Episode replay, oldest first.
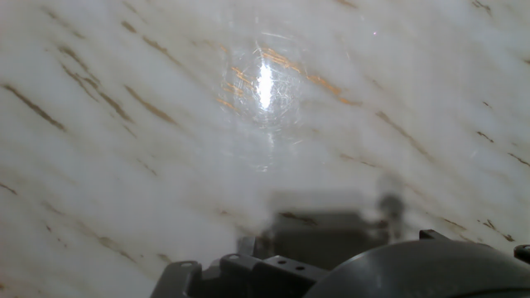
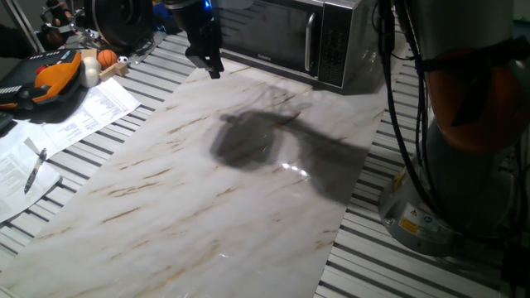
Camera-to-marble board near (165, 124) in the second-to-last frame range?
42.7 cm.

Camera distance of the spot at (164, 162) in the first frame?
42.8 cm.

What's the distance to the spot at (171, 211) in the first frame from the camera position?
43.0 cm.

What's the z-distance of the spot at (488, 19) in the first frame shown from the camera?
42.4 cm.

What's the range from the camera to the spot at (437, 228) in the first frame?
43.0 cm.

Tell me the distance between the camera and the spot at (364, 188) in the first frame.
42.9 cm.

